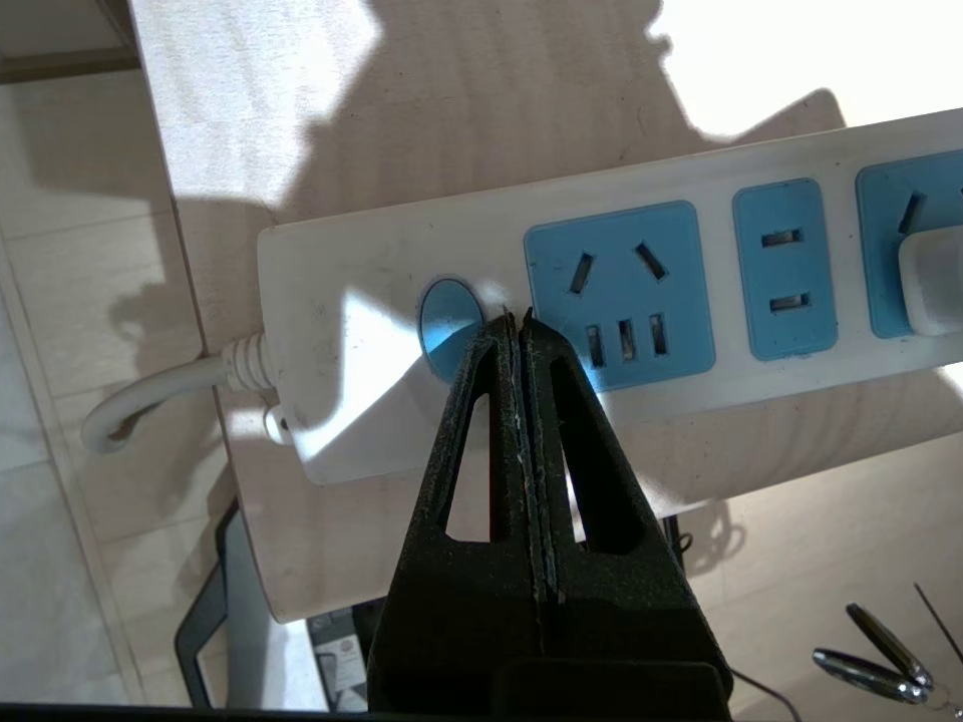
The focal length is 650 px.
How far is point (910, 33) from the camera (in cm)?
16.3
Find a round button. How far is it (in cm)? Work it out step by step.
Position in the image: (445, 312)
Opposite edges: (426, 359), (466, 284)
Size in the image = √((466 - 426)² + (359 - 284)²) = 85 px
Physical size ≈ 1.6 cm
Depth = focal length × physical size / size in the image = 650 × 1.6 / 85 = 12.2 cm
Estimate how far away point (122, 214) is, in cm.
81.7
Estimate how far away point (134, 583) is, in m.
0.88
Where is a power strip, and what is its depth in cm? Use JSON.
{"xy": [376, 271], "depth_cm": 12.1}
